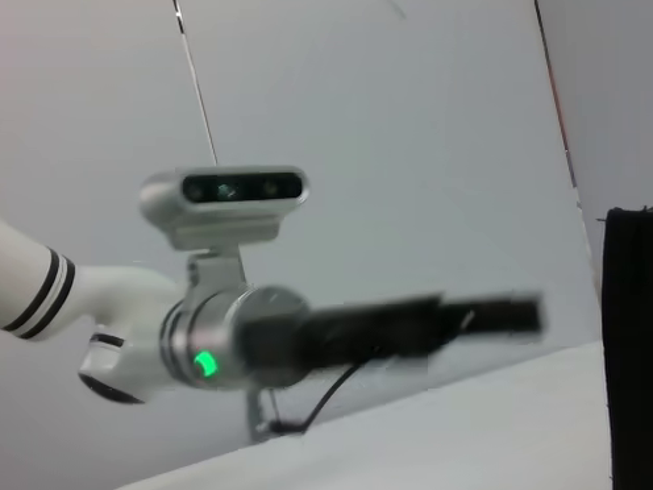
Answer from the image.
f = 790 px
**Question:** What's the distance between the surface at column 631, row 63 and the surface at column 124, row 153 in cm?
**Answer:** ~52.3 centimetres

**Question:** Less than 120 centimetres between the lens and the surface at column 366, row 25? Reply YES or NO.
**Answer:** YES

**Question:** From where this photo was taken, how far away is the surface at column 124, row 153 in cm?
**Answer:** ~83.5 centimetres

